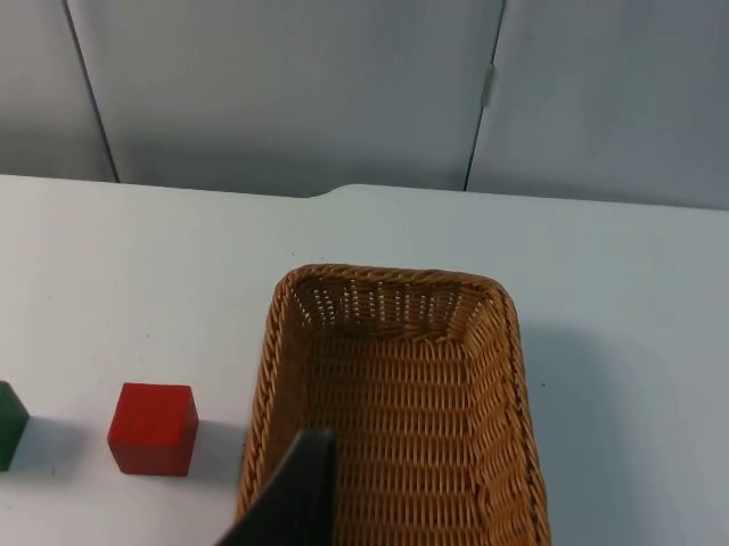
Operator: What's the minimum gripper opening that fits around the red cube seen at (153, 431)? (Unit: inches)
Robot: Just about 2.6 in.
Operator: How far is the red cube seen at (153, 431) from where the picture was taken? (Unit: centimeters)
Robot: Roughly 49.4 cm from the viewpoint.
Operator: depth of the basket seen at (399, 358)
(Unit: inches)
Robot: 23.7 in.
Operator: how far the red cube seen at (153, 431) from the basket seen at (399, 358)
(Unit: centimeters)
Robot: approx 21.4 cm
